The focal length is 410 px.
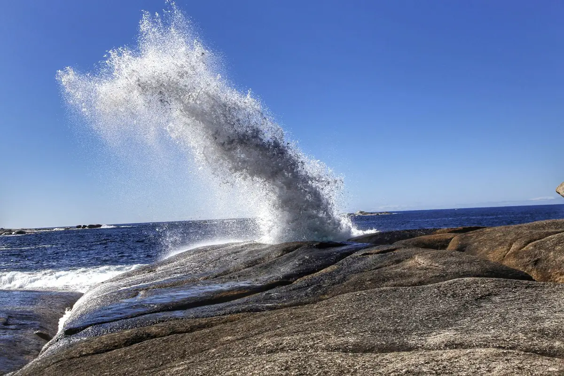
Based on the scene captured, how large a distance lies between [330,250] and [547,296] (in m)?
6.89

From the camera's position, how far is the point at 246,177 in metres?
21.6

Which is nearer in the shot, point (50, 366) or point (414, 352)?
point (414, 352)

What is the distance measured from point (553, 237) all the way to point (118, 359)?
28.0ft

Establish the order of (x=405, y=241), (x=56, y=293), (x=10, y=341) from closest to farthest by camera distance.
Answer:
1. (x=10, y=341)
2. (x=405, y=241)
3. (x=56, y=293)

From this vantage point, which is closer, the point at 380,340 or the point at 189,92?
the point at 380,340

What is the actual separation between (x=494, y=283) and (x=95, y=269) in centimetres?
2465

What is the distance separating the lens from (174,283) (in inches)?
439

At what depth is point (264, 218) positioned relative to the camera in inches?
818

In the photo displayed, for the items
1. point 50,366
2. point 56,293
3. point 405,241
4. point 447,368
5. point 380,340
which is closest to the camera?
point 447,368

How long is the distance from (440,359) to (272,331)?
7.42 feet

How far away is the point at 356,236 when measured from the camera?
63.7 feet

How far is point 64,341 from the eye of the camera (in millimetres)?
6980

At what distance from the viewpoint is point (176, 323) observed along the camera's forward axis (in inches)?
263

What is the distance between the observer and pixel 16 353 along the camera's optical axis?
8500 mm

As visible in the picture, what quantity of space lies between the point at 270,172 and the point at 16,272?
60.4 ft

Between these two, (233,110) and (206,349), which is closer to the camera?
(206,349)

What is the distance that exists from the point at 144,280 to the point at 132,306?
399 centimetres

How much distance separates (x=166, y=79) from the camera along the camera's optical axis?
21.8m

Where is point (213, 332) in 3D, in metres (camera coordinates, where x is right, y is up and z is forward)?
(-0.97, -2.04, 5.85)

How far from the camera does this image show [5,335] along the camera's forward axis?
9711mm

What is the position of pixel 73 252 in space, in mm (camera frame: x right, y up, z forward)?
(-23306, -7173, 46281)

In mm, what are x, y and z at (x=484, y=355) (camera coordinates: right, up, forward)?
(1851, -1529, 3777)
